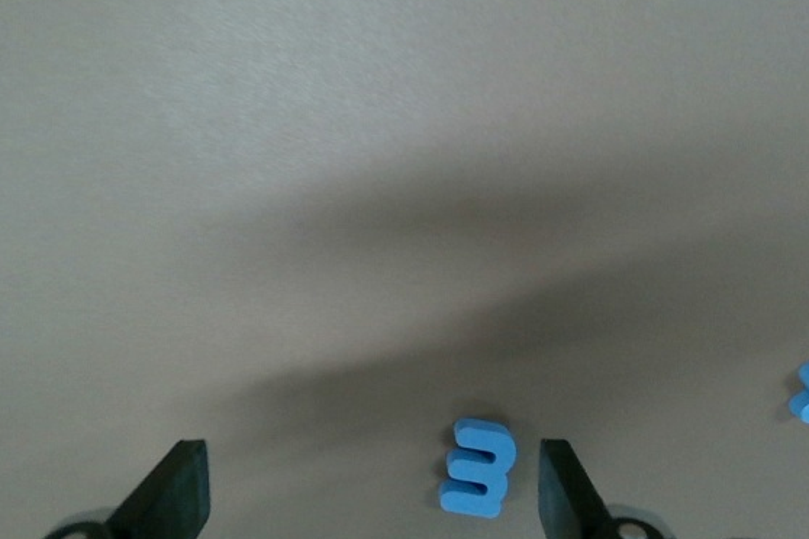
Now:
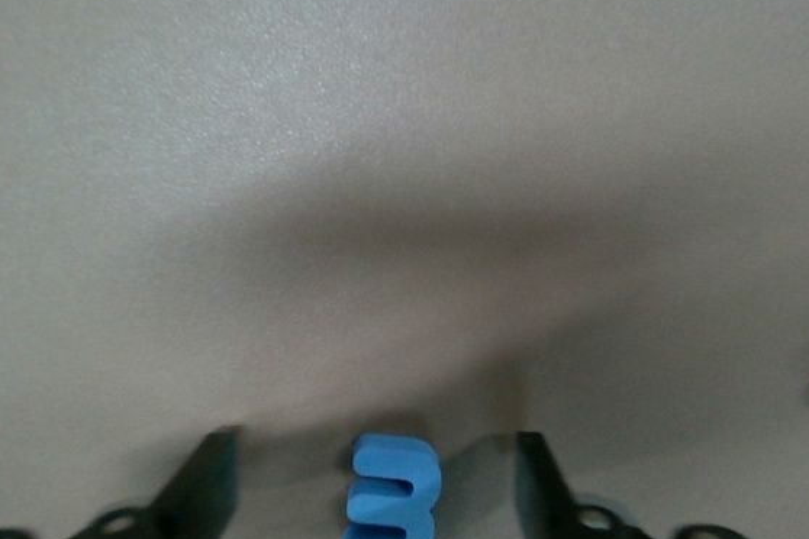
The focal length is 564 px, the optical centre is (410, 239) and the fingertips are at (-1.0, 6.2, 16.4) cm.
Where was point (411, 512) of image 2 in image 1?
[492, 474]
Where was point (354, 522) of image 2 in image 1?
[452, 478]
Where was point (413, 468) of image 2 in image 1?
[497, 444]
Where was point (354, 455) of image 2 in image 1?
[456, 432]
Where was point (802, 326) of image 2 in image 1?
[777, 365]
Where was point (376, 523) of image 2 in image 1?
[467, 480]
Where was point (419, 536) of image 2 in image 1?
[496, 491]
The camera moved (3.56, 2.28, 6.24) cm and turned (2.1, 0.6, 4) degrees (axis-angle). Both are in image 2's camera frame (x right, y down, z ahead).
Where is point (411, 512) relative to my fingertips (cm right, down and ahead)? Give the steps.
Same point in image 1: (492, 474)
Lens distortion: small
Corrected for the turn = (492, 474) rotated by (-2.1, -0.6, -4) degrees = (504, 492)
Disparity in x = 504 - 411 = 93 px
Pixels from centre = 504 - 410 = 94 px
Depth = (focal length * move right - pixels from centre * move ahead) / disparity = (564 * 3.56 - 94 * 6.24) / 93 = (2007.84 - 586.56) / 93 = 1421.28 / 93 = 15.3 cm
Right of the camera = (x - centre x) * depth / focal length = (411 - 410) * 15.3 / 564 = 0.0 cm
Down from the camera = (y - centre y) * depth / focal length = (512 - 239) * 15.3 / 564 = 7.4 cm
From the fingertips = (right, down, depth) - fingertips = (0.0, 7.4, 15.3) - (-1.0, 6.2, 16.4) = (1.0, 1.2, -1.1) cm
Between the fingers? maybe
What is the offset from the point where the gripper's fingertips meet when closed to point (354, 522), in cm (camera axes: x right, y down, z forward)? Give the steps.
Same point in image 1: (452, 478)
Lens distortion: small
Corrected for the turn = (452, 478) rotated by (-2.1, -0.6, -4) degrees = (464, 499)
Disparity in x = 464 - 354 = 110 px
Pixels from centre = 464 - 410 = 54 px
Depth = (focal length * move right - pixels from centre * move ahead) / disparity = (564 * 3.56 - 54 * 6.24) / 110 = (2007.84 - 336.96) / 110 = 1670.88 / 110 = 15.2 cm
Right of the camera = (x - centre x) * depth / focal length = (354 - 410) * 15.2 / 564 = -1.5 cm
Down from the camera = (y - centre y) * depth / focal length = (522 - 239) * 15.2 / 564 = 7.6 cm
From the fingertips = (right, down, depth) - fingertips = (-1.5, 7.6, 15.2) - (-1.0, 6.2, 16.4) = (-0.5, 1.4, -1.2) cm
Between the fingers? maybe
